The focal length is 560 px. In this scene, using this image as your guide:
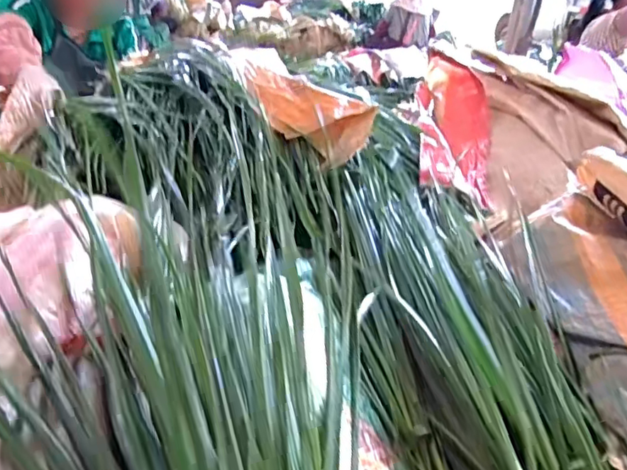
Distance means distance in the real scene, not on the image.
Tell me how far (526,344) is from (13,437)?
450 mm

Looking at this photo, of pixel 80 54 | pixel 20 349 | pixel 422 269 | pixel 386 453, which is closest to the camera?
pixel 20 349

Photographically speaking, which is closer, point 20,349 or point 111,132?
point 20,349

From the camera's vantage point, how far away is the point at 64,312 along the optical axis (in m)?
0.46

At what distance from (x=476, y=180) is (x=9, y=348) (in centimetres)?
79.8

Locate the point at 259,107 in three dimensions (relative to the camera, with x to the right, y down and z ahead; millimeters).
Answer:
(-80, -188, 815)

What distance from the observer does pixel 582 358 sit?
57.0 centimetres

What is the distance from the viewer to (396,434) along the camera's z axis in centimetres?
52.5

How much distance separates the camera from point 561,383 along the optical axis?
528 millimetres

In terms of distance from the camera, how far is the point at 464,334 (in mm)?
571

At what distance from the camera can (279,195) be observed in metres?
0.72

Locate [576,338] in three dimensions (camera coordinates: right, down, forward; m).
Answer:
(0.276, 0.109, 0.588)

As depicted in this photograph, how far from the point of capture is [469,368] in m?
0.56

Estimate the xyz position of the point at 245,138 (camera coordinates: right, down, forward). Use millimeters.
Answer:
(-94, -134, 772)

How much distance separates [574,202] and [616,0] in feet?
6.66

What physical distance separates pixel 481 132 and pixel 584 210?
43.2cm

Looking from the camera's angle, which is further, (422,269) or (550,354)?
(422,269)

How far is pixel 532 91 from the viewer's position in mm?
1187

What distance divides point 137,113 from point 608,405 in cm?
70.3

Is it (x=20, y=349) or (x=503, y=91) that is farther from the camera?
(x=503, y=91)

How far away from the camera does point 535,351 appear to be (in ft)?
1.79

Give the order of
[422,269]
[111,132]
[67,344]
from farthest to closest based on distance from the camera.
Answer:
[111,132] → [422,269] → [67,344]

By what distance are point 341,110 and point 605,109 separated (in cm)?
57.7
